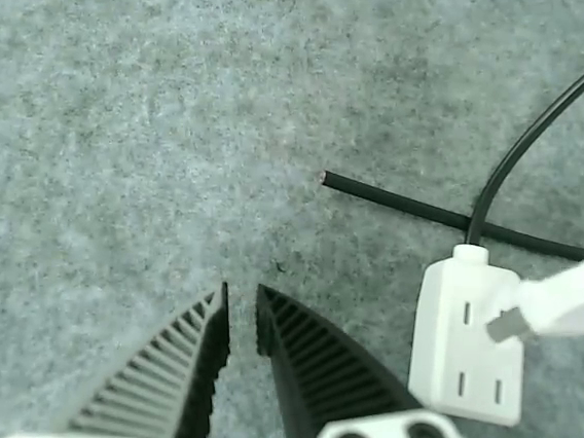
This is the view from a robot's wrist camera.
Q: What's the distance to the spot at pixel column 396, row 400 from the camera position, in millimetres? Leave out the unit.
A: 79
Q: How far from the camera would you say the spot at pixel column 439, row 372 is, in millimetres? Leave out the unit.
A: 143
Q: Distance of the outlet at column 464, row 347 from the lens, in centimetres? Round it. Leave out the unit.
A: 15
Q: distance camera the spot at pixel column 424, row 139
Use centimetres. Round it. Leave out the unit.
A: 18
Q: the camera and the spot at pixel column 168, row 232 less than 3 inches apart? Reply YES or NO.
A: NO.
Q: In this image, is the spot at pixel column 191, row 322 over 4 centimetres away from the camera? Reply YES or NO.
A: YES.
